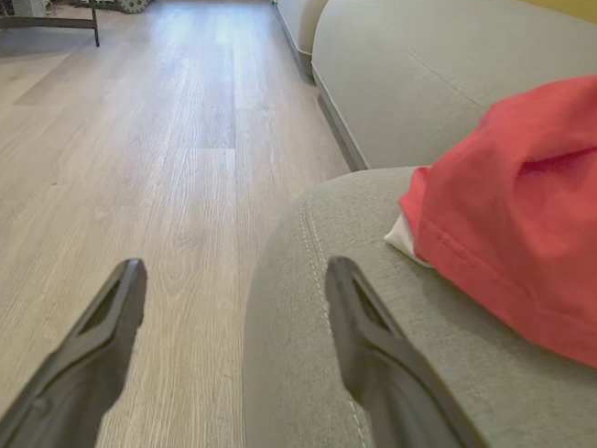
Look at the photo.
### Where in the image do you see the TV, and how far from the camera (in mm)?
not in frame

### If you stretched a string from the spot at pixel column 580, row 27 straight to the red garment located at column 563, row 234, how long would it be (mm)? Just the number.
909

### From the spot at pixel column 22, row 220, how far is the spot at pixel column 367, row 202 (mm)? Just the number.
794

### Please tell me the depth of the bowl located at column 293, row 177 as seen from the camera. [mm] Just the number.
not visible

